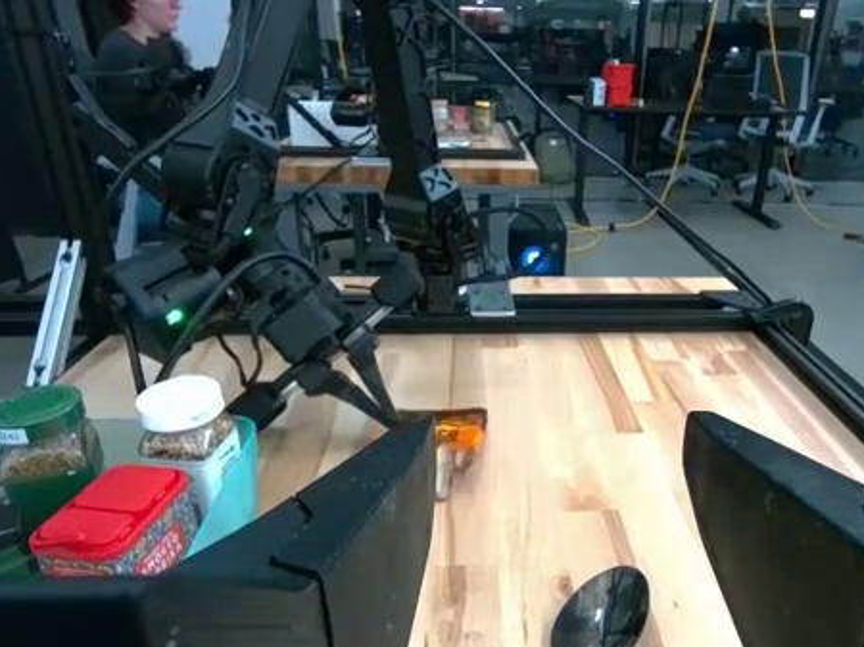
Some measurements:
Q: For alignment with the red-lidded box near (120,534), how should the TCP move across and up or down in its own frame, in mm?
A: 203 millimeters to the left and 136 millimeters down
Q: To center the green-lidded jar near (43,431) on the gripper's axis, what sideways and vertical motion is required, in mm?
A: 272 millimeters to the left and 108 millimeters down
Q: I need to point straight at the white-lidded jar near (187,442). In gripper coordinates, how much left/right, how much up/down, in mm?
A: 201 millimeters to the left and 123 millimeters down
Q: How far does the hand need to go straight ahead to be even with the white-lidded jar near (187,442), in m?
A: approx. 0.22 meters
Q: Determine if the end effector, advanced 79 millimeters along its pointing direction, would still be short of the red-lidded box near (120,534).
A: yes
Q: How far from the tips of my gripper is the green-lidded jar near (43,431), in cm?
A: approx. 36 centimeters
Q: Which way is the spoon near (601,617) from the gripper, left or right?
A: right
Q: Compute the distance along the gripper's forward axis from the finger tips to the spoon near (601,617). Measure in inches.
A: approx. 7 inches
